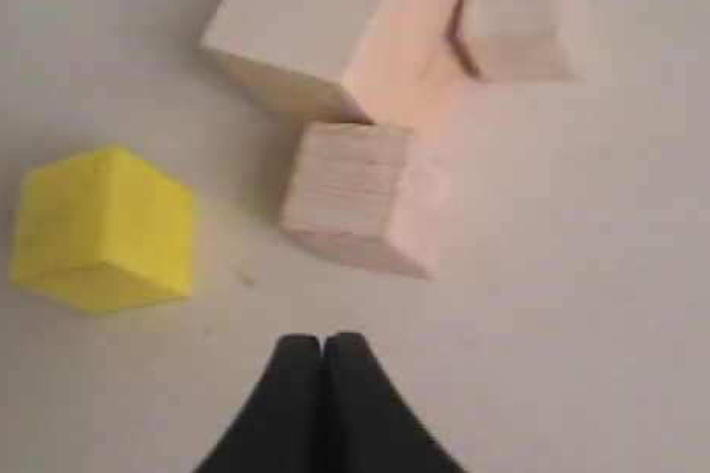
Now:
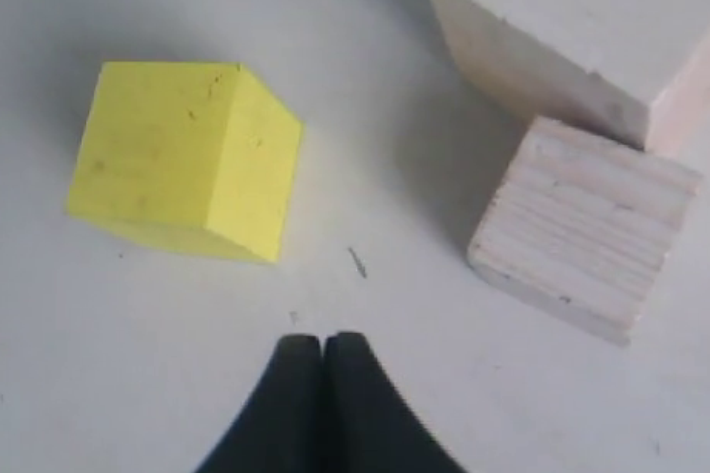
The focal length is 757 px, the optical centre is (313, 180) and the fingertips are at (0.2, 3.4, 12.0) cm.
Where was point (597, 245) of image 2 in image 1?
[357, 193]
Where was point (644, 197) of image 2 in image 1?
[379, 153]
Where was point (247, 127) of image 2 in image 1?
[130, 189]
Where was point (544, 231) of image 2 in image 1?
[323, 194]
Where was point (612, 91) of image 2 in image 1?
[325, 84]
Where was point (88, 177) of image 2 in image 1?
[23, 253]
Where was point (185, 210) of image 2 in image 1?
[89, 251]
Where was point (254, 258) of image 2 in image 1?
[169, 293]
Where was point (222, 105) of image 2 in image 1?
[103, 174]
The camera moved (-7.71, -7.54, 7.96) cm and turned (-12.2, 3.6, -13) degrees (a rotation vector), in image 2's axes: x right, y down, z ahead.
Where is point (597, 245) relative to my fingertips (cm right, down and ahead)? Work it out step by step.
Match in image 1: (357, 193)
Lens distortion: small
Without the rotation = (357, 193) rotated by (12.2, -3.6, 13) degrees = (324, 36)
Shift in x = 324 - 597 = -273 px
Pixels from centre = 324 - 313 = 11 px
Depth = (focal length * move right - pixels from centre * move ahead) / shift = (757 * (-7.71) - 11 * 7.96) / (-273) = (-5836.47 - 87.56) / (-273) = -5924.03 / (-273) = 21.7 cm
Right of the camera = (x - centre x) * depth / focal length = (597 - 313) * 21.7 / 757 = 8.1 cm
Down from the camera = (y - centre y) * depth / focal length = (245 - 180) * 21.7 / 757 = 1.9 cm
From the fingertips = (right, down, depth) - fingertips = (8.1, 1.9, 21.7) - (0.2, 3.4, 12.0) = (7.9, -1.5, 9.7) cm
Would the fingertips close on that exact spot? no
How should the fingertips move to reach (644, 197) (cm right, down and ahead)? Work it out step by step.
Match in image 1: (379, 153)
Lens distortion: small
Without the rotation = (379, 153) rotated by (12.2, -3.6, 13) degrees = (356, 0)
Shift in x = 356 - 644 = -288 px
Pixels from centre = 356 - 313 = 43 px
Depth = (focal length * move right - pixels from centre * move ahead) / shift = (757 * (-7.71) - 43 * 7.96) / (-288) = (-5836.47 - 342.28) / (-288) = -6178.75 / (-288) = 21.5 cm
Right of the camera = (x - centre x) * depth / focal length = (644 - 313) * 21.5 / 757 = 9.4 cm
Down from the camera = (y - centre y) * depth / focal length = (197 - 180) * 21.5 / 757 = 0.5 cm
From the fingertips = (right, down, depth) - fingertips = (9.4, 0.5, 21.5) - (0.2, 3.4, 12.0) = (9.2, -2.9, 9.5) cm
Would the fingertips close on that exact spot? no
